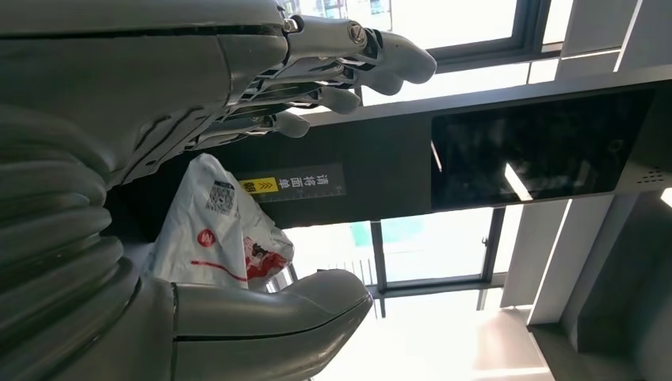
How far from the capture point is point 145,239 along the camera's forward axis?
44.4 cm

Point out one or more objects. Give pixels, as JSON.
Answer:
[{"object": "dark screen", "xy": [539, 146]}]

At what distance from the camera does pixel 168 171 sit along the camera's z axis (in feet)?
1.273
